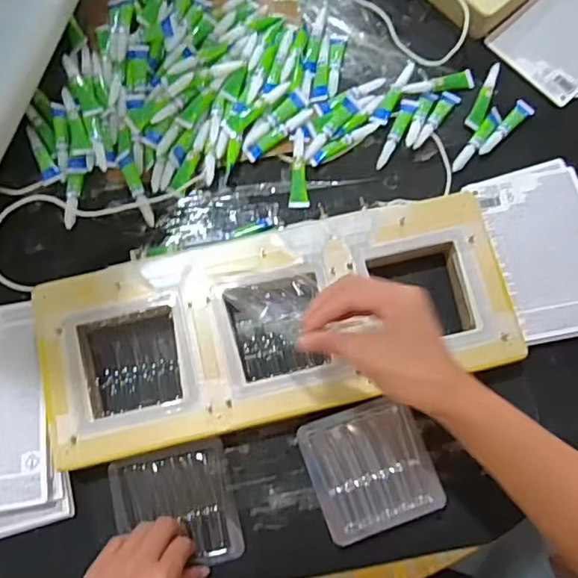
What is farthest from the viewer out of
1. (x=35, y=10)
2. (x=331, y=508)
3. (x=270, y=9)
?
(x=270, y=9)

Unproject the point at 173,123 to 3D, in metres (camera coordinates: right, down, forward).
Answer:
(-0.117, -0.168, 0.563)

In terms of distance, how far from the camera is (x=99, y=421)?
0.480 metres

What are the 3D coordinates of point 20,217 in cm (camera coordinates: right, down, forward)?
(-26.9, -7.2, 55.7)

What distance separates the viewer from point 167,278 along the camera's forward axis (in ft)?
1.663

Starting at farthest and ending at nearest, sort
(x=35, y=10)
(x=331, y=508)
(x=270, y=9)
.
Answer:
(x=270, y=9) → (x=35, y=10) → (x=331, y=508)

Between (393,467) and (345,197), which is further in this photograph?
(345,197)

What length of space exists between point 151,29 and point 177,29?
0.116 feet

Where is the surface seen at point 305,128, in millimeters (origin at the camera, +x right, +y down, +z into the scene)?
(17, -167, 579)

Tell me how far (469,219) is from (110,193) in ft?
1.184

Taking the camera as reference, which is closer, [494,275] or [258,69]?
[494,275]

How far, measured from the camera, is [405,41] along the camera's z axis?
2.042 feet

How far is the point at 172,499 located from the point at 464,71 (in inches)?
20.96

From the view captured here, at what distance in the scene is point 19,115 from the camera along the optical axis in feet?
1.805

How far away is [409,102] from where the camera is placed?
23.25 inches

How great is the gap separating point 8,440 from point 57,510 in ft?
0.247

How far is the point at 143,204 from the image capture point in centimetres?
56.0

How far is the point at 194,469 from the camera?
0.496 metres

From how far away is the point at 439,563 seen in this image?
1.613 ft

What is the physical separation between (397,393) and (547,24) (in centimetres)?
49.4

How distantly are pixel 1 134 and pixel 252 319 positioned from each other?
0.997ft

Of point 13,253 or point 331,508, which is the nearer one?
point 331,508

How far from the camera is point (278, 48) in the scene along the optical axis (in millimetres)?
584
